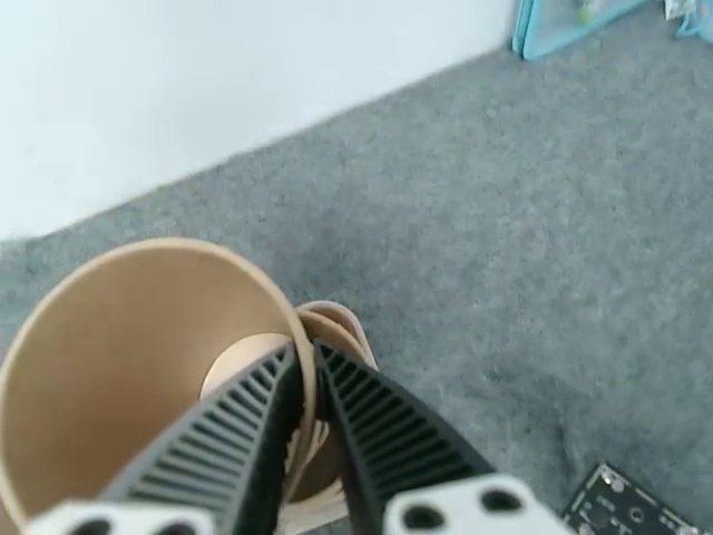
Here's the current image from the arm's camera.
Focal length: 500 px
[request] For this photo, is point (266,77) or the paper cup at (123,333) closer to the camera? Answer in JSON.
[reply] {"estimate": "paper cup at (123,333)"}
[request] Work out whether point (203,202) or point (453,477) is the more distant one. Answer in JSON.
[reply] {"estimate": "point (203,202)"}
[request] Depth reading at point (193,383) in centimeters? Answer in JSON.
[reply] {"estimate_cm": 18.1}
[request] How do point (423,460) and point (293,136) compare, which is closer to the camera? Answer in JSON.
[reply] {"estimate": "point (423,460)"}
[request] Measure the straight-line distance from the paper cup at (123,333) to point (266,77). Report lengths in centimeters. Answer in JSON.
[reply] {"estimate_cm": 36.3}
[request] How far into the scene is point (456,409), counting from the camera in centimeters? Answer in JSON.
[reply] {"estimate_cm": 34.9}
